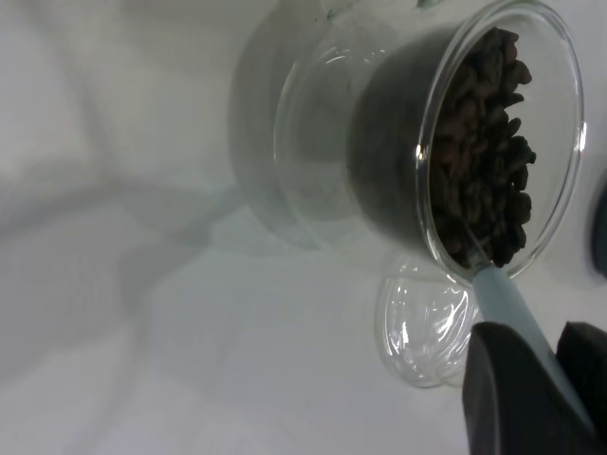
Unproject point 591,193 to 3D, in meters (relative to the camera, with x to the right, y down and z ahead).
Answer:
(0.190, -0.027, 0.397)

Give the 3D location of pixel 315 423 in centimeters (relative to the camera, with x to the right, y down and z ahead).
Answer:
(0.3, 9.0, 27.6)

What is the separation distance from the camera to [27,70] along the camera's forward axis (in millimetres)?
171

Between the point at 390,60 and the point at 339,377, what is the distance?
0.152 metres

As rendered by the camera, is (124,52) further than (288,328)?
No

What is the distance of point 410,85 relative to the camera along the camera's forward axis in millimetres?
176

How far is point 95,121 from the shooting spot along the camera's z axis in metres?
0.186

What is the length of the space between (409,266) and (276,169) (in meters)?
0.099

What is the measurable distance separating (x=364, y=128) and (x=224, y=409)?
0.128 metres

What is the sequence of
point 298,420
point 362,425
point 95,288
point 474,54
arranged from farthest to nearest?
point 362,425 > point 298,420 > point 95,288 > point 474,54

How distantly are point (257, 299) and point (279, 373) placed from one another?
39 millimetres

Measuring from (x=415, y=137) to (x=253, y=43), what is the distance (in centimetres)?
8.2

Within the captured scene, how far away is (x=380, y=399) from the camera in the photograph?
30.4 cm

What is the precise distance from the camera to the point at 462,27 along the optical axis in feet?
0.542

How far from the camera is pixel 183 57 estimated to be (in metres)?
0.200

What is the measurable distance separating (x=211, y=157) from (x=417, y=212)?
8.2 cm

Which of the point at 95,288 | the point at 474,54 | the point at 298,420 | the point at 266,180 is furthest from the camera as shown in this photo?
the point at 298,420

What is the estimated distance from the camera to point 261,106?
22.3 centimetres

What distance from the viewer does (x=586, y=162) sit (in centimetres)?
38.7

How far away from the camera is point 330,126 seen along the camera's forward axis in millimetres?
244

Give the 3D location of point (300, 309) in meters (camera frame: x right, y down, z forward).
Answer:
(-0.004, 0.033, 0.256)

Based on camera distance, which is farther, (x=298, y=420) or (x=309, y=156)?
(x=298, y=420)

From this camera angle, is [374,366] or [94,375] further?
[374,366]
